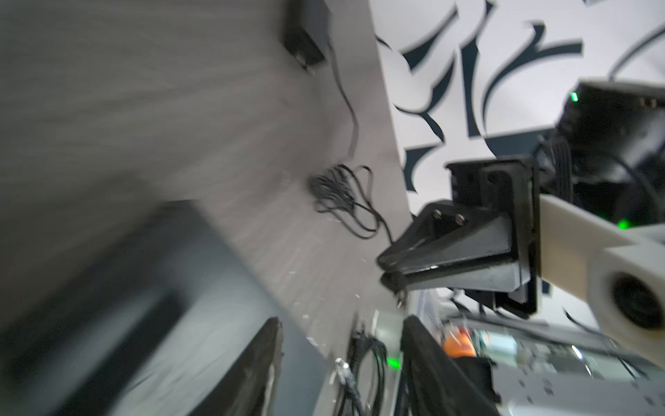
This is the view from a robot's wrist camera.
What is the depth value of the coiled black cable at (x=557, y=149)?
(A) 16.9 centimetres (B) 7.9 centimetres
(A) 16.9 centimetres

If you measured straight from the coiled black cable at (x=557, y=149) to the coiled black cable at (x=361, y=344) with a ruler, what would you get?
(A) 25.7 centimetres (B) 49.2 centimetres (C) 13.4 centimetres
(A) 25.7 centimetres

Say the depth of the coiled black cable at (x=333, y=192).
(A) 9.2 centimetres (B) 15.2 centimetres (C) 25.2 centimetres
(C) 25.2 centimetres

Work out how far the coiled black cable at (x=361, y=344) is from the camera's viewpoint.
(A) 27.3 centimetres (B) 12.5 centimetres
(A) 27.3 centimetres

